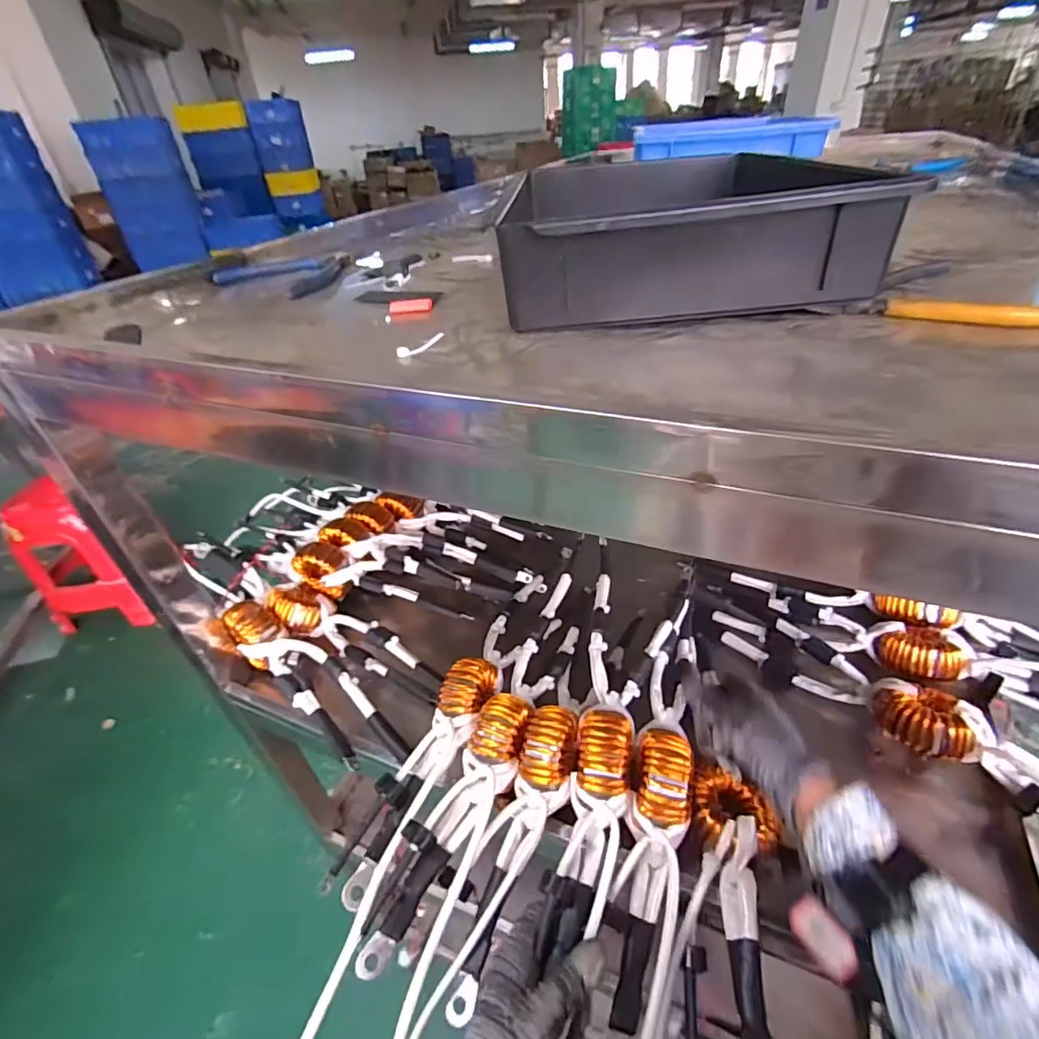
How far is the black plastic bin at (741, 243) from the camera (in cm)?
43.9
